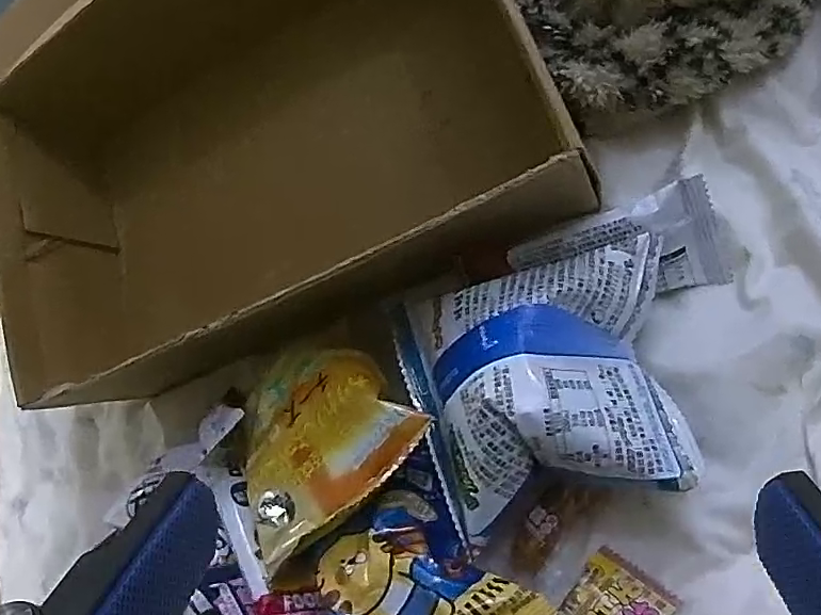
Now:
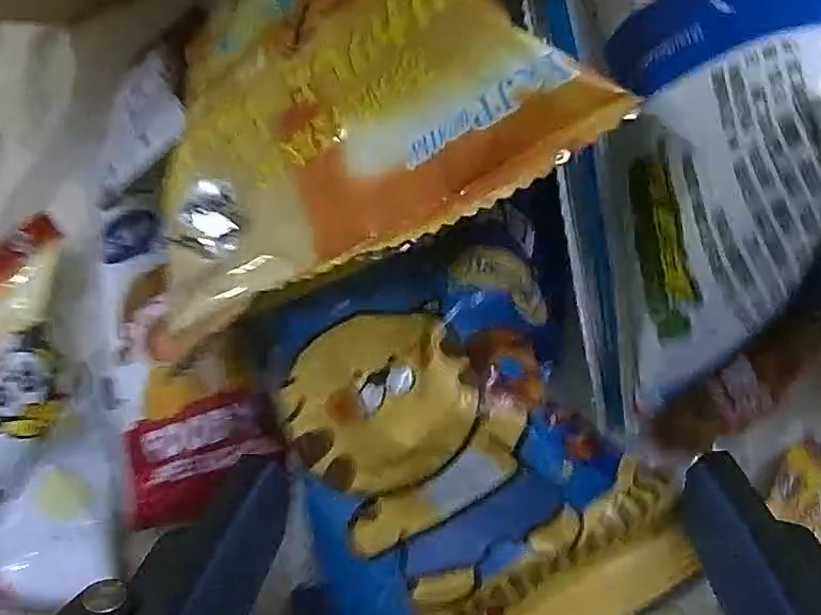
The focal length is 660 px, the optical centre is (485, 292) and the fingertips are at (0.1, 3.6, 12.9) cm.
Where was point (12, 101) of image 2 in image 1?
[119, 451]
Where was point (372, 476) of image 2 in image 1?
[358, 606]
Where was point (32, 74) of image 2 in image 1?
[129, 432]
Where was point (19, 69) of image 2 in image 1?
[118, 429]
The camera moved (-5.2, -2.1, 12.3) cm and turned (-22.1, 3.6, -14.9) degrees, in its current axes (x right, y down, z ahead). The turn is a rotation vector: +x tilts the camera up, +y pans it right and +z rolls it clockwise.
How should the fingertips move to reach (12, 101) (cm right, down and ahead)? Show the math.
Same point in image 1: (119, 451)
Lens distortion: too large to triangulate
Depth ~ 19.5 cm
Right of the camera ~ -18.0 cm
Down from the camera ~ -7.3 cm
From the fingertips = (right, down, depth) - fingertips = (-18.0, -7.3, 19.5) - (0.1, 3.6, 12.9) = (-18.1, -10.9, 6.6) cm
If I closed now, would that point be between the fingertips? no
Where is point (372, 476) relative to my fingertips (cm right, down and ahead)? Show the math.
Same point in image 1: (358, 606)
Lens distortion: too large to triangulate
Depth ~ 10.7 cm
Right of the camera = (x - centre x) * depth / focal length = (372 - 485) * 10.7 / 660 = -1.8 cm
Down from the camera = (y - centre y) * depth / focal length = (476 - 292) * 10.7 / 660 = 3.0 cm
From the fingertips = (right, down, depth) - fingertips = (-1.8, 3.0, 10.7) - (0.1, 3.6, 12.9) = (-1.9, -0.6, -2.2) cm
If I closed now, would that point be between the fingertips? maybe
